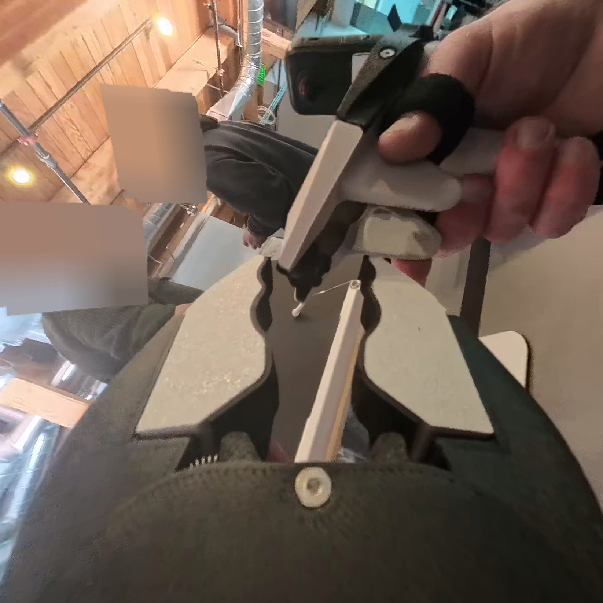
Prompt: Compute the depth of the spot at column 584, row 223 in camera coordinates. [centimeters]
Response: 27.0 cm.

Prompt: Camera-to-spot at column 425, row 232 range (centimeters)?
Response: 14.2 cm.

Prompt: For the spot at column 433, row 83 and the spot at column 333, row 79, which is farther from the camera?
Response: The spot at column 333, row 79.

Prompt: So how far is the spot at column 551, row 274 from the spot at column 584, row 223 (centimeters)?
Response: 5.6 cm.

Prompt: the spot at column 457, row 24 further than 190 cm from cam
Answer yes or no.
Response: Yes.

